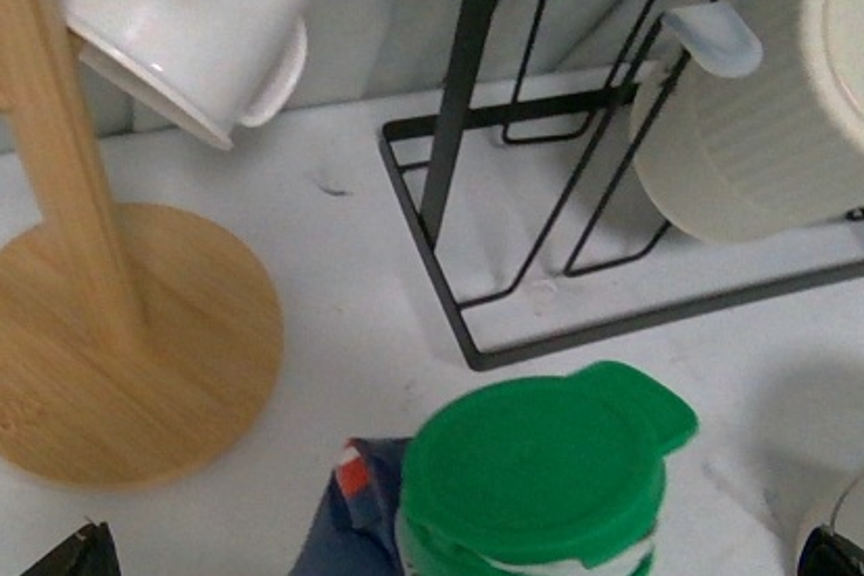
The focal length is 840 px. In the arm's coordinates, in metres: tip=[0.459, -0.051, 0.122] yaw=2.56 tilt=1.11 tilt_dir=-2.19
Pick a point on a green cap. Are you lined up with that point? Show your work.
Green cap: at (535, 481)
Spot straight below the gripper: (440, 532)
Gap right in the image ≈ 0.009 m
Gap up in the image ≈ 0.002 m
Image right, in the arm's axes = (cos(yaw), sin(yaw)) = (cos(2.56), sin(2.56)) = (-0.836, 0.549)
Image up, in the arm's axes = (-sin(yaw), cos(yaw)) = (-0.549, -0.836)
Move = gap right · image right + gap up · image up = 0.009 · (-0.836, 0.549) + 0.002 · (-0.549, -0.836) = (-0.009, 0.003) m
Target = tip + move = (0.459, -0.051) + (-0.009, 0.003) = (0.450, -0.048) m
Distance to move = √((-0.009)² + 0.003²) = 0.009 m
Lined up (within 0.02 m)? 0.009 < 0.02, so yes
